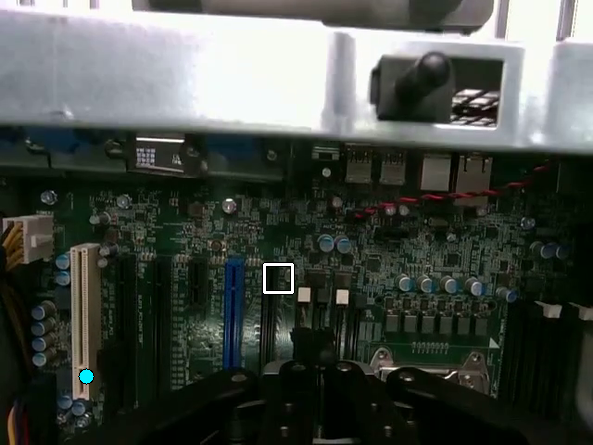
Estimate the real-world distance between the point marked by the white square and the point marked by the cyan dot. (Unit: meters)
0.118 metres
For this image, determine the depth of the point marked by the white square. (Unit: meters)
0.208 metres
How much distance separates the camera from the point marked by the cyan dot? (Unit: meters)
0.198 metres
